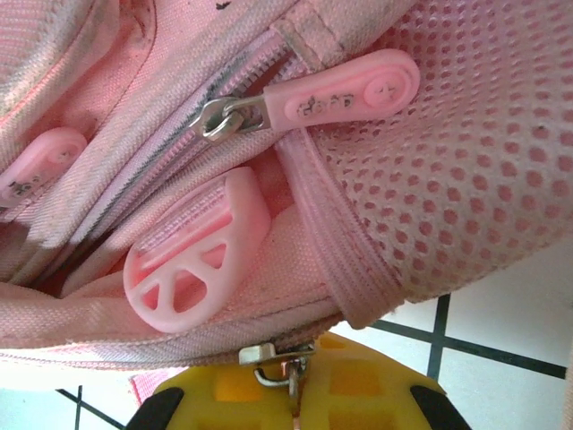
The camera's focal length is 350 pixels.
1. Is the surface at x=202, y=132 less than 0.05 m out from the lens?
no
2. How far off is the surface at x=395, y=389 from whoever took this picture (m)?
0.062 m
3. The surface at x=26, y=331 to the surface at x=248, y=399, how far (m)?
0.048 m
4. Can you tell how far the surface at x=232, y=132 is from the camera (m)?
0.069 m
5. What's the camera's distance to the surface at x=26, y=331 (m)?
0.071 m
